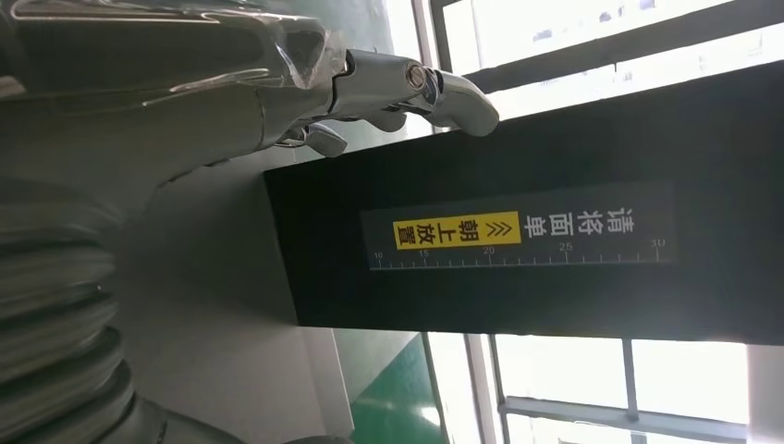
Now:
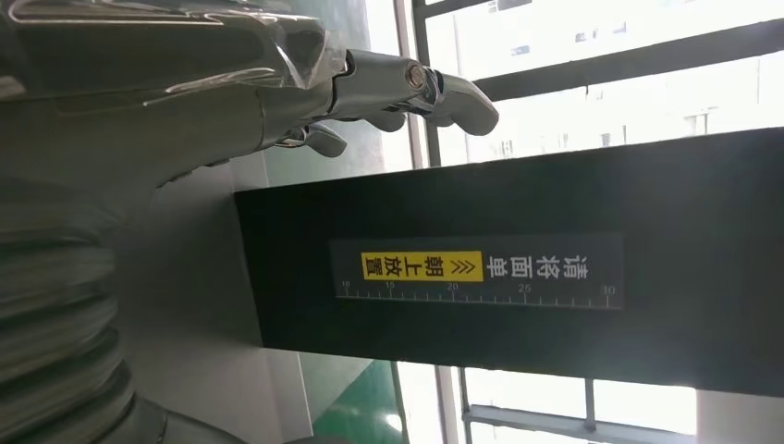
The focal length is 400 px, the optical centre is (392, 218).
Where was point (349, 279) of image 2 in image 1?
[381, 250]
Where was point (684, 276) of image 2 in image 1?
[743, 221]
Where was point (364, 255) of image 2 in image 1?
[396, 224]
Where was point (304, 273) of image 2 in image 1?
[336, 247]
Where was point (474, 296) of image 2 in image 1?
[512, 259]
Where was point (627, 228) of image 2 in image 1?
[676, 174]
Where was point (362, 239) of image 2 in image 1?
[393, 207]
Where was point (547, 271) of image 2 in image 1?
[590, 227]
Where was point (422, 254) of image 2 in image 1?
[456, 219]
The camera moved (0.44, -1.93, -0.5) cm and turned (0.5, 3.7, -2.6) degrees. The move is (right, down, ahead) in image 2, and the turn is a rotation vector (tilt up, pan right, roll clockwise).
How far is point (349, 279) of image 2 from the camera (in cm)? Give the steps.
Match in image 1: (381, 250)
Lens distortion: small
Corrected for the turn = (381, 250) rotated by (-0.5, -3.7, 2.6) degrees = (354, 253)
Parallax in y = 253 - 279 = -26 px
Pixels from centre = 253 - 218 = 35 px
Depth = (focal length · move down - pixels from centre · move ahead) / parallax = (400 · (-1.93) - 35 · (-0.5)) / (-26) = (-772 - (-17.5)) / (-26) = -754.5 / (-26) = 29.0 cm
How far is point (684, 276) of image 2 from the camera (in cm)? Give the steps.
Match in image 1: (743, 221)
Lens distortion: small
Corrected for the turn = (743, 221) rotated by (-0.5, -3.7, 2.6) degrees = (699, 239)
Parallax in y = 239 - 276 = -37 px
Pixels from centre = 239 - 218 = 21 px
Depth = (focal length · move down - pixels from centre · move ahead) / parallax = (400 · (-1.93) - 21 · (-0.5)) / (-37) = (-772 - (-10.5)) / (-37) = -761.5 / (-37) = 20.6 cm
